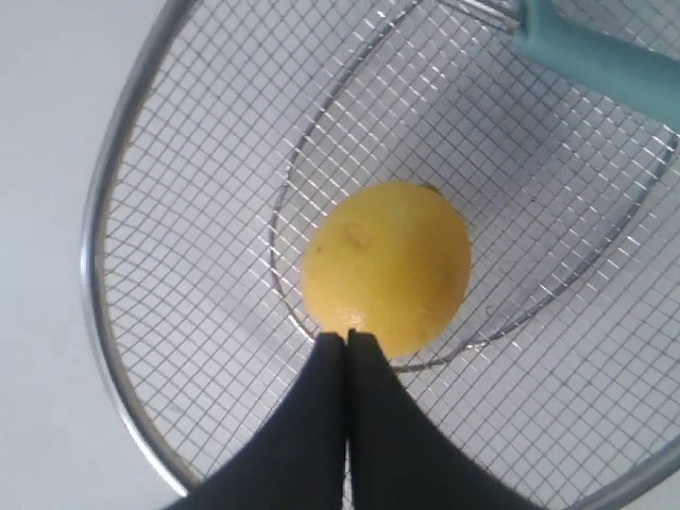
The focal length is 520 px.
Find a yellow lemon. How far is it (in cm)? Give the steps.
Pixel: (388, 267)
Edges: (315, 231), (464, 296)
Size in pixels = sqrt((464 - 315)**2 + (296 - 231)**2) = 163 px
Physical size ~ 5.5 cm
Distance from the camera = focal length * physical size / size in pixels = 520 * 5.5 / 163 = 17.5 cm
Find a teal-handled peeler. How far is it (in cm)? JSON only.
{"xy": [606, 58], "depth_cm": 18.4}
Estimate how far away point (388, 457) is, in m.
0.070
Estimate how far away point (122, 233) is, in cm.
23.0
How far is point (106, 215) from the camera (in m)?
0.160
